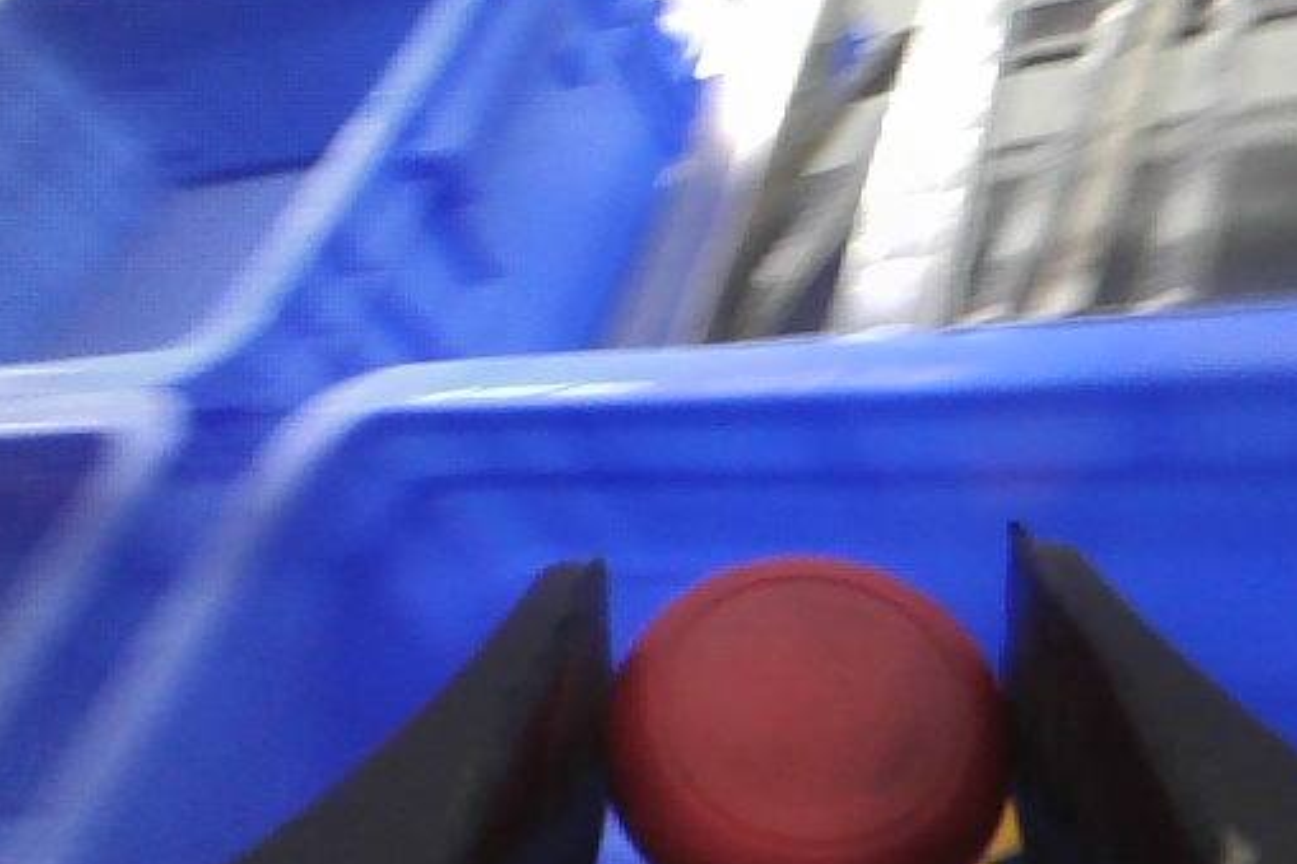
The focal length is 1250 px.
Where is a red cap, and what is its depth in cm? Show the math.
Location: (811, 717)
Edges: (612, 748), (1007, 748)
Span in the image = 1007 - 612 = 395 px
Physical span ≈ 3.4 cm
Distance from the camera = focal length · physical span / span in the image = 1250 · 3.4 / 395 = 10.8 cm
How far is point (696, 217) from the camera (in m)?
0.57
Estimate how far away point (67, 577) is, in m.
0.32
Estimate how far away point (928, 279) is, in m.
0.51
